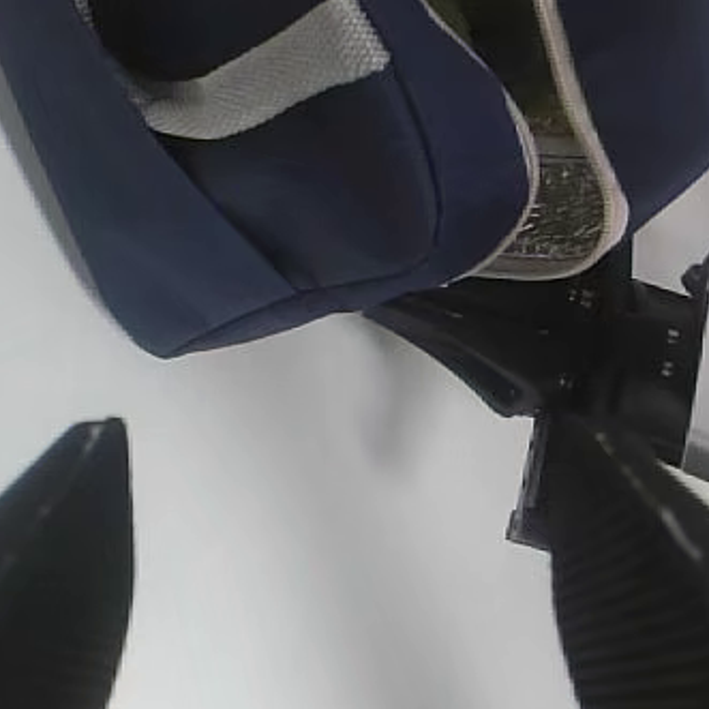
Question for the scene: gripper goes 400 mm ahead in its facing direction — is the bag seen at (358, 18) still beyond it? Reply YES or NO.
NO
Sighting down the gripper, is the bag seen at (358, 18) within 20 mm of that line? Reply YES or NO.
NO
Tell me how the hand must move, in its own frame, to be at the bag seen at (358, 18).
right 8 mm, up 32 mm, forward 142 mm
